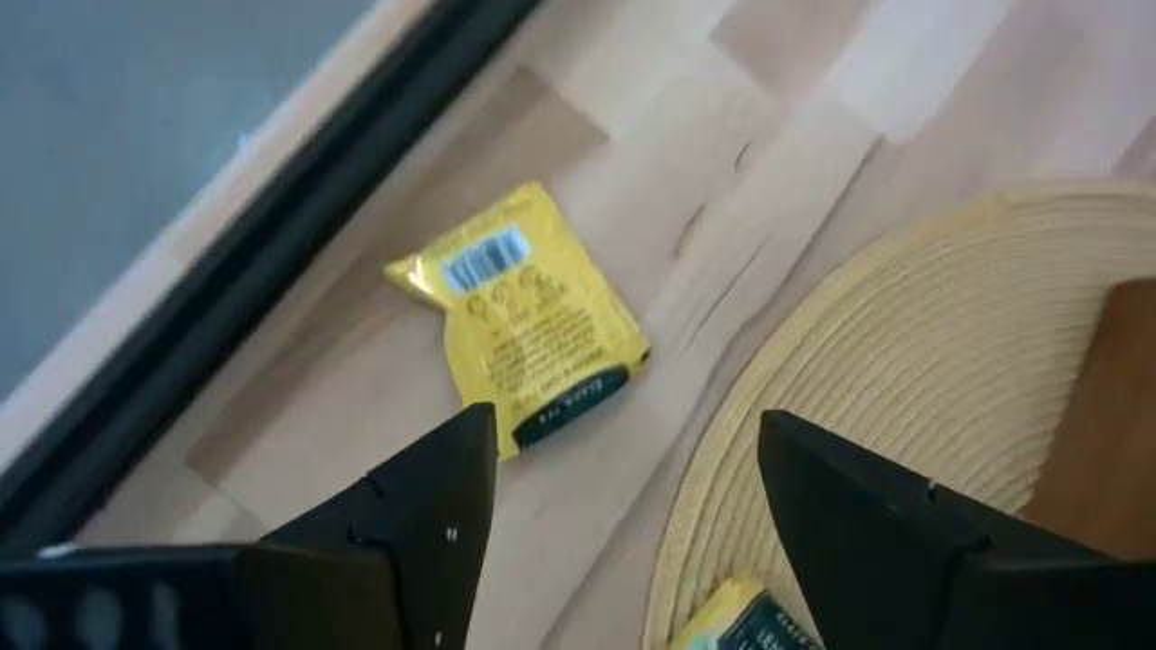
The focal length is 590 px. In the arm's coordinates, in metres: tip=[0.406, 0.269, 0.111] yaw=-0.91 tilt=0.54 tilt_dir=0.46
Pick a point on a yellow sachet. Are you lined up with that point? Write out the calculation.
Yellow sachet: at (526, 316)
Going straight down, the gripper lands at: (584, 435)
Offset right in the picture ≈ -0.020 m
Offset up in the picture ≈ 0.038 m
Picture right, in the arm's axes = (cos(yaw), sin(yaw)) = (cos(-0.91), sin(-0.91)) = (0.614, -0.790)
Picture up, in the arm's axes = (-sin(yaw), cos(yaw)) = (0.790, 0.614)
Move = offset right × picture right + offset up × picture up = -0.020 × (0.614, -0.790) + 0.038 × (0.790, 0.614) = (0.018, 0.039) m
Target = tip + move = (0.406, 0.269) + (0.018, 0.039) = (0.424, 0.308) m
Length of the move = √(0.018² + 0.039²) = 0.043 m
Lined up (within 0.02 m)? 0.043 ≥ 0.02, so no
